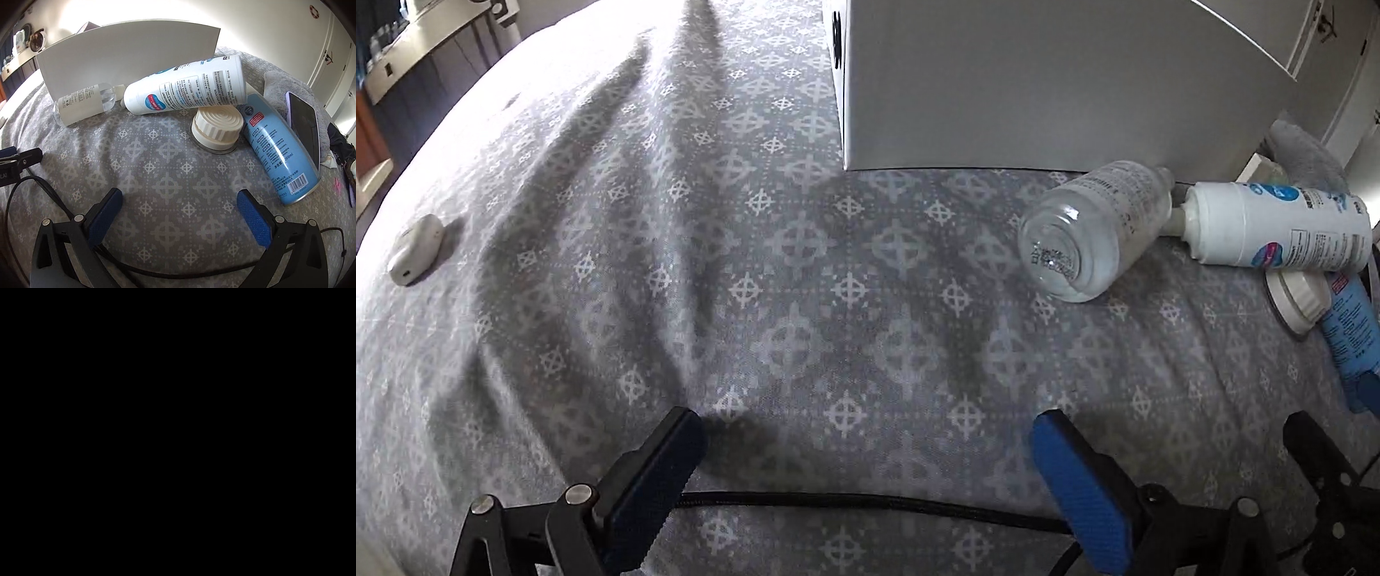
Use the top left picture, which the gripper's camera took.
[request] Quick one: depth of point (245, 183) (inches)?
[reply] around 5.3 inches
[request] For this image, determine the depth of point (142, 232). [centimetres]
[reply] around 9.9 centimetres
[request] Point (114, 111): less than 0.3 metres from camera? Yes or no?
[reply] yes
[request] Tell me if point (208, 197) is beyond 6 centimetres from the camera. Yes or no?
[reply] yes
